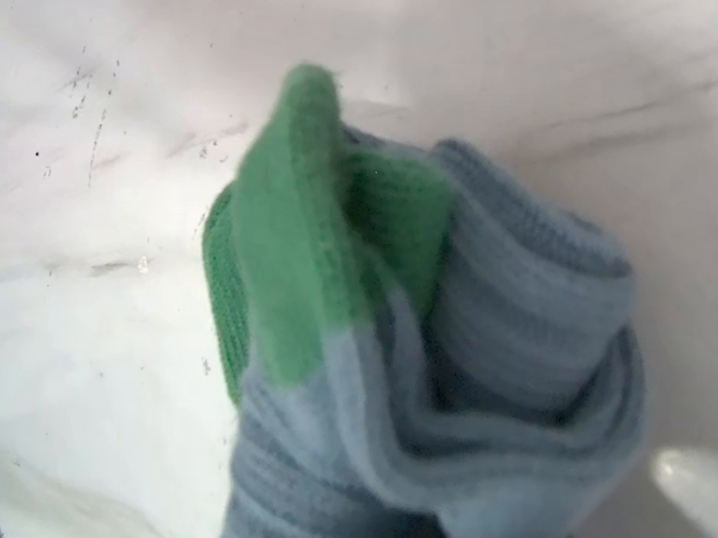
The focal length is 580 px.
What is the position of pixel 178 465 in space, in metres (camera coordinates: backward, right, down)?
(-0.206, -0.052, 0.054)

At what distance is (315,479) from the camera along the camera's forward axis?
0.09 metres

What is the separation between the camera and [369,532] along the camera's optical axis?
0.09 m

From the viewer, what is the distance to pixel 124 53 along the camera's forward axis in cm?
21.2

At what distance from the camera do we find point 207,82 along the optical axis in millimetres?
175

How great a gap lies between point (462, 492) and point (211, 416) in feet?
0.43

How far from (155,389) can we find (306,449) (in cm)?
13.6

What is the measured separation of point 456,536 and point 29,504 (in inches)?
11.20

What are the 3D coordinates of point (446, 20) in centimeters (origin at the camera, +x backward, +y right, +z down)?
(-10.8, 1.7, -4.6)

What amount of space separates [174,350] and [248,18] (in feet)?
0.33

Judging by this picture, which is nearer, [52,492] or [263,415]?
[263,415]

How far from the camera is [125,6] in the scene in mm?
209

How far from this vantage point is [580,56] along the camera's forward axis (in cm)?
8.8

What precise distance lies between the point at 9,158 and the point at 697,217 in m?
0.30

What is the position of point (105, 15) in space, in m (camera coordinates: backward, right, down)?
(-0.221, -0.088, -0.087)

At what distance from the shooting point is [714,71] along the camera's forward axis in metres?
0.07

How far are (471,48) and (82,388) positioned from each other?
208 millimetres

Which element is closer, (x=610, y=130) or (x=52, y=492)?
(x=610, y=130)

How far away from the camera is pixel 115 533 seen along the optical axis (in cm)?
24.3

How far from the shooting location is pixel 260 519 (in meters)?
0.10
